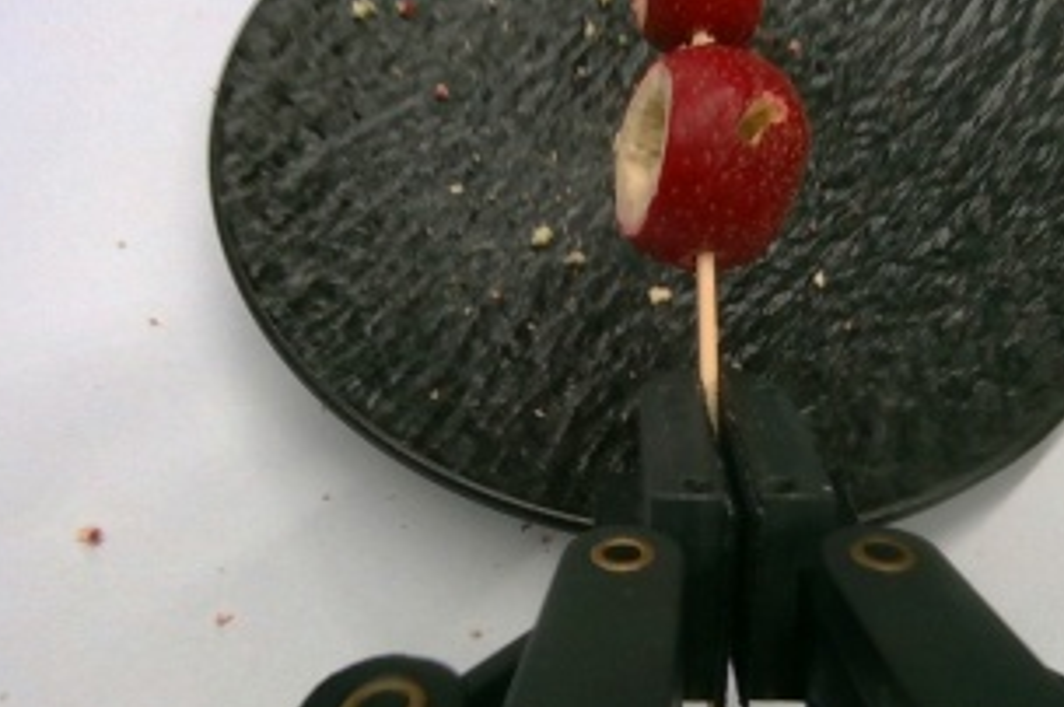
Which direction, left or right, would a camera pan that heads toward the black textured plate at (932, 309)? right
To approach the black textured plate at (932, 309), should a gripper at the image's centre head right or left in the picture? right
